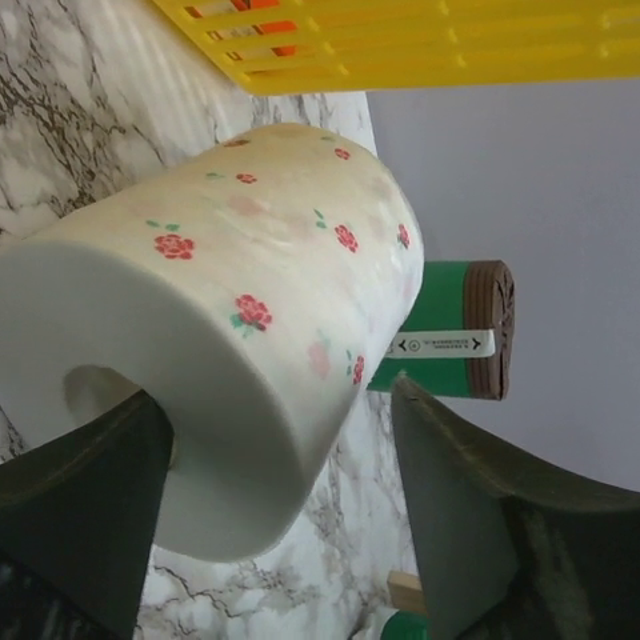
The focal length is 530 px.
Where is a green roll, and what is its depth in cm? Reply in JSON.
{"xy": [451, 346], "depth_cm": 37.2}
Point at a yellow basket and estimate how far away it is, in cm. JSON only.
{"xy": [274, 46], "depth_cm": 21.8}
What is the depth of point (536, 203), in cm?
44.4
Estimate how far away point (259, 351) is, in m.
0.110
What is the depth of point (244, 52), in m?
0.232
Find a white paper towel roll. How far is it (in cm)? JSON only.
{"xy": [243, 286], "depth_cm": 11.5}
